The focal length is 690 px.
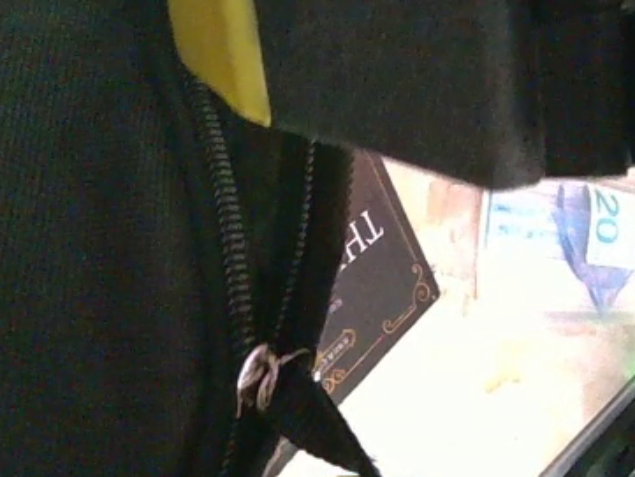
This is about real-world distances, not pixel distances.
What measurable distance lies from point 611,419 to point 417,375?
0.180 meters

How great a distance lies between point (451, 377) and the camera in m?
0.329

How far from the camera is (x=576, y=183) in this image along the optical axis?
0.388 m

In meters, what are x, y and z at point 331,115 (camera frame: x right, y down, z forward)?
(0.002, -0.016, 0.091)

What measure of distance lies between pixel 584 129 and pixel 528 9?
0.015 m

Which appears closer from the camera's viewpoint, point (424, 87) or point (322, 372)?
point (424, 87)

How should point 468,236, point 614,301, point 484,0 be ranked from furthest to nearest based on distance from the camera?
point 614,301
point 468,236
point 484,0

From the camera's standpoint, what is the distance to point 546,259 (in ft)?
1.225

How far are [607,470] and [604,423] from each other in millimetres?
29

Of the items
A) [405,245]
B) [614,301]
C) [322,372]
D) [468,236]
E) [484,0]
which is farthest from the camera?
[614,301]

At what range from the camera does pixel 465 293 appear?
0.334 m

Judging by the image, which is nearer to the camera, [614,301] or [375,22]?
[375,22]

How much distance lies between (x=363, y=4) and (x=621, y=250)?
386mm

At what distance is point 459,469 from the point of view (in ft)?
1.092

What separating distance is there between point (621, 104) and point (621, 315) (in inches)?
15.14

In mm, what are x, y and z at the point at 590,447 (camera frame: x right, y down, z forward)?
(167, 128, 405)

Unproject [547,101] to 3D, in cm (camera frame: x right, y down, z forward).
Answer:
(2.8, -1.6, 8.2)

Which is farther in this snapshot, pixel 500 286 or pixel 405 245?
pixel 500 286

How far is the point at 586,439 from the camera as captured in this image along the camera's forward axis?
0.403m

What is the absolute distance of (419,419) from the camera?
1.038 feet

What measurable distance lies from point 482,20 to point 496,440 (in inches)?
12.25

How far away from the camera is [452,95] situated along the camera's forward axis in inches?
3.20

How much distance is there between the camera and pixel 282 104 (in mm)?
94
